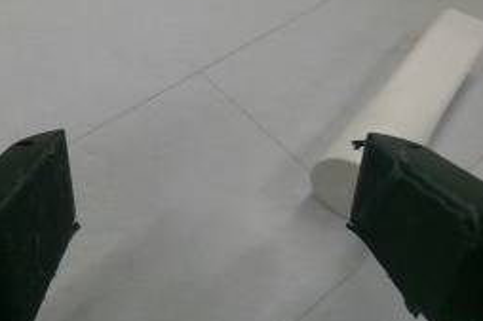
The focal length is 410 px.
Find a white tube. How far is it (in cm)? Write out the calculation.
Position in the image: (404, 113)
Opposite edges: (381, 91), (430, 133)
Apparent size = √((430 - 381)² + (133 - 91)²) = 65 px
Real size ≈ 1.9 cm
Depth = focal length × real size / apparent size = 410 × 1.9 / 65 = 12.0 cm
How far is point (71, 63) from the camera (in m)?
0.168
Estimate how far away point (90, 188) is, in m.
0.138
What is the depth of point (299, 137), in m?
0.147
